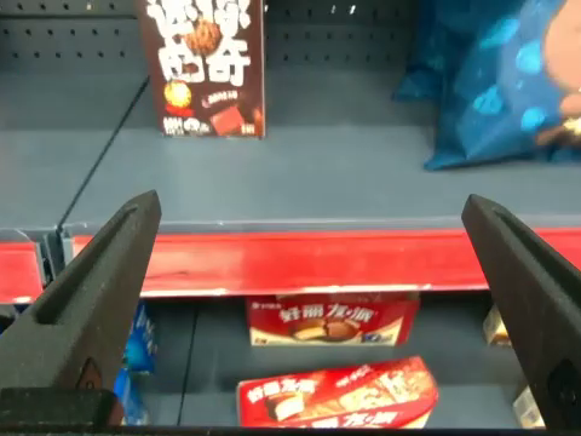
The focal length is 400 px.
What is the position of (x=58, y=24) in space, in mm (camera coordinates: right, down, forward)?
(-254, -212, 431)

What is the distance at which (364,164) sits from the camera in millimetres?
320

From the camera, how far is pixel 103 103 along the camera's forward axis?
15.45 inches

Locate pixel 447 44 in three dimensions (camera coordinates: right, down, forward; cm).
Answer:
(13.4, -14.9, 34.1)

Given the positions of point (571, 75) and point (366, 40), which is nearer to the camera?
point (571, 75)

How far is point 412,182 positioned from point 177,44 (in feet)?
0.654

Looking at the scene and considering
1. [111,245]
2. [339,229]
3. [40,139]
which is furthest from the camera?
[40,139]

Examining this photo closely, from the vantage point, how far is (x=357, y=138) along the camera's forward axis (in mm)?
351

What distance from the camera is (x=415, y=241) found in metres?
0.263

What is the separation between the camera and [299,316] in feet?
2.003

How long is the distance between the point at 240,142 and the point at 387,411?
359 millimetres

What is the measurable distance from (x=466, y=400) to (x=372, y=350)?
153 millimetres

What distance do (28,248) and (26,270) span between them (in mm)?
15

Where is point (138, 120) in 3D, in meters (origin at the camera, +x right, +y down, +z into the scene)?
(-0.140, -0.090, 0.363)

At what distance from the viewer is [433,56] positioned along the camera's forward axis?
393mm

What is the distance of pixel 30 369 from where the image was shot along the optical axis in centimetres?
6.4

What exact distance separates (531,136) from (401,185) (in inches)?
3.82

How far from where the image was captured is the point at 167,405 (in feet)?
1.905

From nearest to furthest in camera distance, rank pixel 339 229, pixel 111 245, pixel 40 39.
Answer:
pixel 111 245
pixel 339 229
pixel 40 39

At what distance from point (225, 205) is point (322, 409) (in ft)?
1.038

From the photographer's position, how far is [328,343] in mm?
654

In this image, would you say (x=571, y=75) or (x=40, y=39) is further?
(x=40, y=39)

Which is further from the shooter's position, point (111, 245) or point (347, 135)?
point (347, 135)
